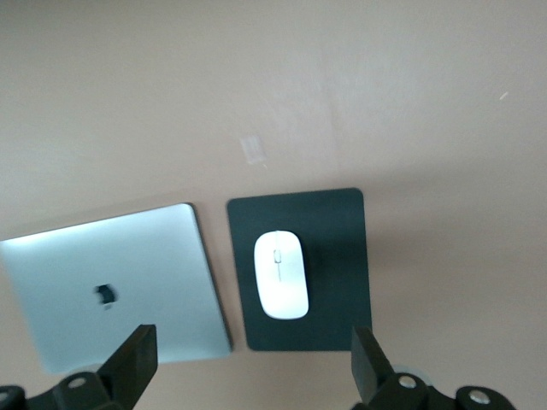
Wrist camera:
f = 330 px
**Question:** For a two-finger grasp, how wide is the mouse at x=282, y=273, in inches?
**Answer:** 2.4

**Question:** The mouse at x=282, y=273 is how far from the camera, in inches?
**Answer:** 15.7

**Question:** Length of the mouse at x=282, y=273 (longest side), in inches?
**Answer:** 4.5

